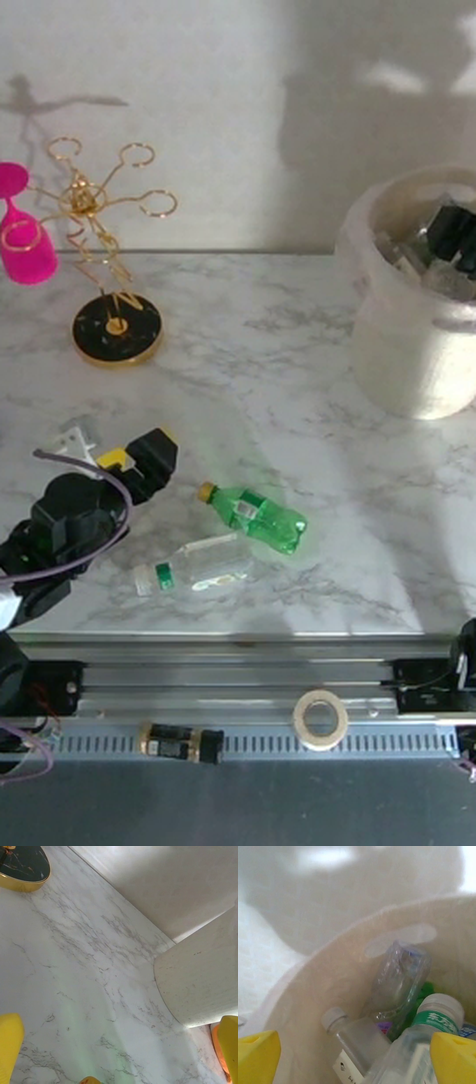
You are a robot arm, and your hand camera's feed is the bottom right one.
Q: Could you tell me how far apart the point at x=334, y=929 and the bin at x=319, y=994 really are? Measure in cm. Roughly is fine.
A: It's about 21 cm.
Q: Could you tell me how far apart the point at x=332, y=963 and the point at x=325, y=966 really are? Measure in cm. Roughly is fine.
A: It's about 1 cm.
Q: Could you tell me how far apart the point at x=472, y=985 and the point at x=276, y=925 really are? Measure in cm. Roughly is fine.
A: It's about 35 cm.
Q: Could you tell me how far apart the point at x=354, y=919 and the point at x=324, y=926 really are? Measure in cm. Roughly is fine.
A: It's about 6 cm.
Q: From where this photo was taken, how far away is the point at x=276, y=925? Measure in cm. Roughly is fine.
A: 39 cm.
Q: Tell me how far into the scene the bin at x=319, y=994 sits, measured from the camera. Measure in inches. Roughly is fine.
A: It's 9 in away.
